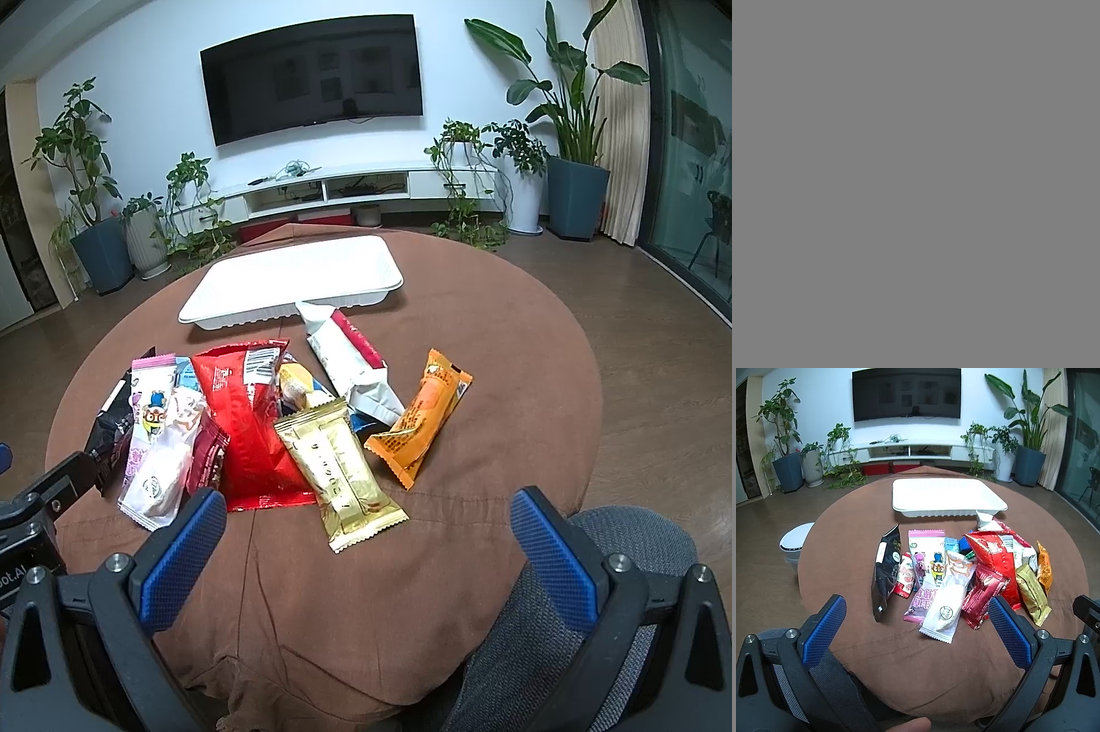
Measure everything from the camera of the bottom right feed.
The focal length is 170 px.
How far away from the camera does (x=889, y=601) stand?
22.7cm

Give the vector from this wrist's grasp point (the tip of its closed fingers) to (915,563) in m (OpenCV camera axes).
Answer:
(-0.001, -0.017, 0.089)

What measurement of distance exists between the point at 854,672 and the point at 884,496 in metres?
0.433

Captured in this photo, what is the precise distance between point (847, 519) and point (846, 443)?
1.950 m

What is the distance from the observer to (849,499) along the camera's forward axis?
0.462 m

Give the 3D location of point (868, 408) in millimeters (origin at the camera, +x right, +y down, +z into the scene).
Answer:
(-603, -1739, 1532)

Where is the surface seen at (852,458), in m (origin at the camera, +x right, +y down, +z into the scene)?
(-0.766, -1.071, 1.720)

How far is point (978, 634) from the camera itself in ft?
0.606

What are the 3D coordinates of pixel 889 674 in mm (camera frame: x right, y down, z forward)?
(-31, 137, 153)

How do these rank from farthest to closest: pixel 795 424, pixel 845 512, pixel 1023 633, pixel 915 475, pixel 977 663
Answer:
pixel 795 424 → pixel 915 475 → pixel 845 512 → pixel 977 663 → pixel 1023 633

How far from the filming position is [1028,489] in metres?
1.886

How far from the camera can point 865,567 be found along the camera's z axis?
0.269m

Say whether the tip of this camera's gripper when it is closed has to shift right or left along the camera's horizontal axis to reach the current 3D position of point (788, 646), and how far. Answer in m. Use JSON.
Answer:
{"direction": "left", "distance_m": 0.054}

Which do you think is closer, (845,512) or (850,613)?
(850,613)

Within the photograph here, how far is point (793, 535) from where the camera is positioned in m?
0.737

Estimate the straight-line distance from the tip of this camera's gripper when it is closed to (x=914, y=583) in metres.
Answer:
0.116

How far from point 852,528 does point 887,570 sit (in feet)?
0.564

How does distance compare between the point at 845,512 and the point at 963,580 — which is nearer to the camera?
the point at 963,580

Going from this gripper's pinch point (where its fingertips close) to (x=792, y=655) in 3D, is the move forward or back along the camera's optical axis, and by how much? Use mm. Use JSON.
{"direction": "back", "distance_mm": 85}

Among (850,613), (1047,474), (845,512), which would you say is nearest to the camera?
(850,613)

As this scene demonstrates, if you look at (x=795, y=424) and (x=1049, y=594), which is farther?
(x=795, y=424)

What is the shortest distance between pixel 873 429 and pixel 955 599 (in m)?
2.287

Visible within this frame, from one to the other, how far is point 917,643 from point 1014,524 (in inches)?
13.50

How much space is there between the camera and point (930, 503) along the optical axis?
42.6 cm

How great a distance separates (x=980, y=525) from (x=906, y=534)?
148 millimetres

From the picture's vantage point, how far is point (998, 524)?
11.99 inches

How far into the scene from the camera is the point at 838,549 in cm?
30.1
